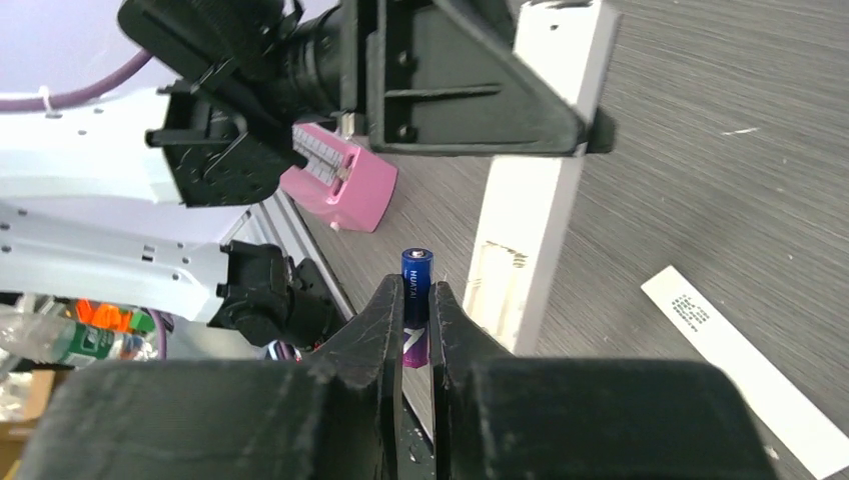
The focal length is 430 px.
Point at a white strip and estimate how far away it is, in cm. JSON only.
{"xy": [812, 437], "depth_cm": 25.7}
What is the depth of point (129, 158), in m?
0.26
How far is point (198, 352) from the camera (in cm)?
64.5
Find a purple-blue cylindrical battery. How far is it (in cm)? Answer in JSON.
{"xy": [416, 259], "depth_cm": 14.2}
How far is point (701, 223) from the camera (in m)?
0.34
